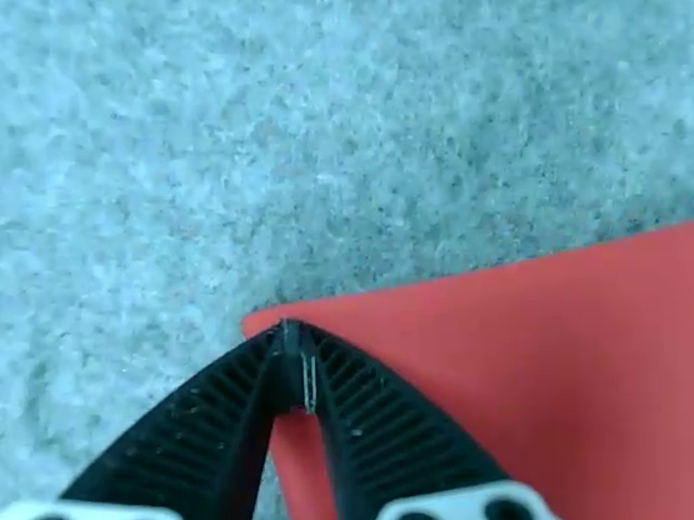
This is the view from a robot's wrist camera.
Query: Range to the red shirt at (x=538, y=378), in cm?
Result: 12.2 centimeters.
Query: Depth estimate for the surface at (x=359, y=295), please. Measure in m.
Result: 0.118 meters.
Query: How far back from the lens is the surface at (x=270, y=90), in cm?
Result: 11.1 centimeters.
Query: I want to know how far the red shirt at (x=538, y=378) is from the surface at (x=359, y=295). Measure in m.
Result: 0.041 meters.
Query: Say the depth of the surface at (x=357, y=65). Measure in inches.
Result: 4.5 inches.
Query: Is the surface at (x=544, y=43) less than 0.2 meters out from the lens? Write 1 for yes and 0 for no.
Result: 1
